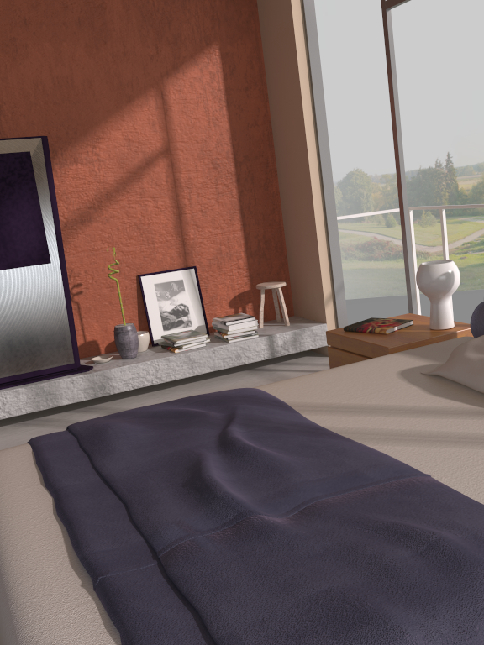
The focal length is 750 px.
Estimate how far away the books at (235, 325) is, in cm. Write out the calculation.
Edge pixels: (213, 327), (257, 324)
Physical span ≈ 34.2 cm
Span in the image = √((257 − 213)² + (327 − 324)²) = 44 px
Distance = focal length × physical span / span in the image = 750 × 34.2 / 44 = 583.0 cm
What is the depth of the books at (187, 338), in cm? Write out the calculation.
Edge pixels: (165, 340), (205, 333)
Physical span ≈ 30.0 cm
Span in the image = √((205 − 165)² + (340 − 333)²) = 41 px
Distance = focal length × physical span / span in the image = 750 × 30.0 / 41 = 548.8 cm
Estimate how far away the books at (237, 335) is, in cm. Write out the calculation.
Edge pixels: (215, 336), (257, 332)
Physical span ≈ 32.8 cm
Span in the image = √((257 − 215)² + (336 − 332)²) = 42 px
Distance = focal length × physical span / span in the image = 750 × 32.8 / 42 = 585.7 cm
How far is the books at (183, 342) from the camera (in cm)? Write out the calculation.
Edge pixels: (159, 343), (207, 341)
Physical span ≈ 35.9 cm
Span in the image = √((207 − 159)² + (343 − 341)²) = 48 px
Distance = focal length × physical span / span in the image = 750 × 35.9 / 48 = 560.9 cm
